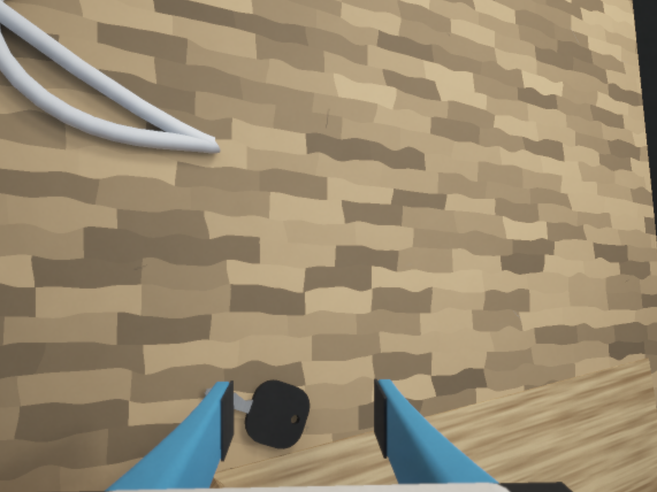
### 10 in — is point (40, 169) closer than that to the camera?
yep

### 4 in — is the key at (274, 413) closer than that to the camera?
nope

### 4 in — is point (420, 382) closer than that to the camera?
nope

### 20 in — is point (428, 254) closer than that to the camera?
yep

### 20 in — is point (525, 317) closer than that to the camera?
yep

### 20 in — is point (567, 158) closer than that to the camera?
yep

